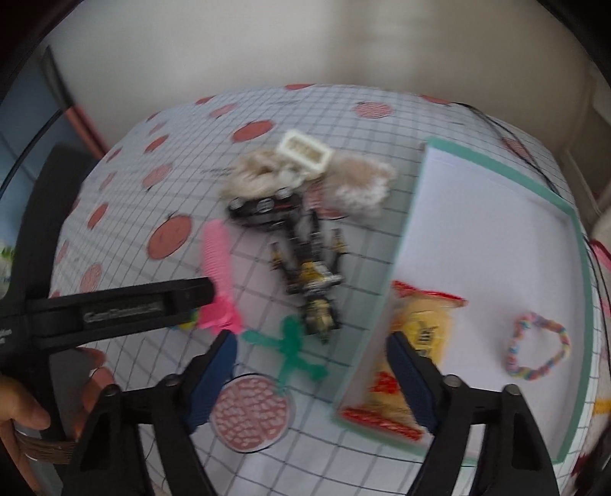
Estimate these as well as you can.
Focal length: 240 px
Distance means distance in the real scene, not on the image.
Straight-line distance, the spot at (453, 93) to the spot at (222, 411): 0.648 metres.
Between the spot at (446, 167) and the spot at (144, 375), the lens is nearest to the spot at (144, 375).
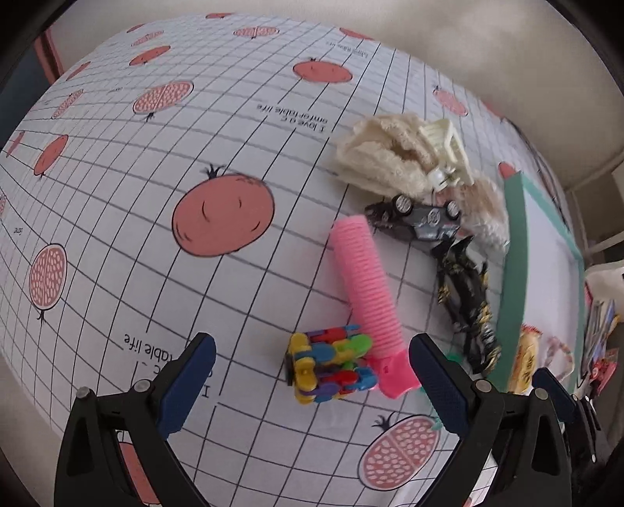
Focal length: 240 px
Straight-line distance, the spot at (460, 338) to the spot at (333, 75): 0.301 metres.
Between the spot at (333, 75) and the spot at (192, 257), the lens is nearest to the spot at (192, 257).
